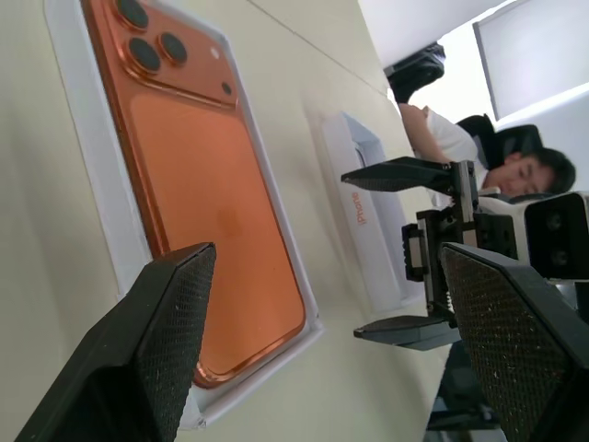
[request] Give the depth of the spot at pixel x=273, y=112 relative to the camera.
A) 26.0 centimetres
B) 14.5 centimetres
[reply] A
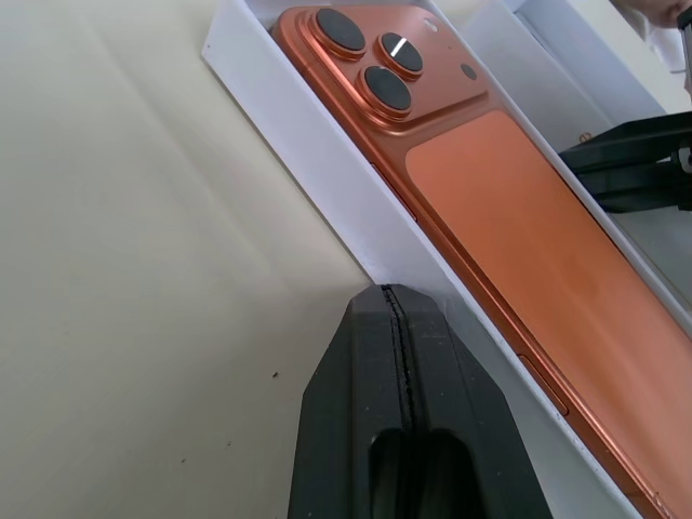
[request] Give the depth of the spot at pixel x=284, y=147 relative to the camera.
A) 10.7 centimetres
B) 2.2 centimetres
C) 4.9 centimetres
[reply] A
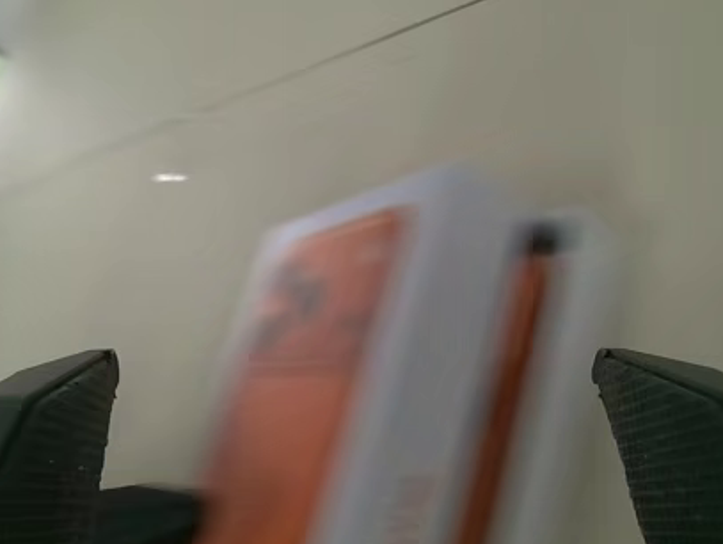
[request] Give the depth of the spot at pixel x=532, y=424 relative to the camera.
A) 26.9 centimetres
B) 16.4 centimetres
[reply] B
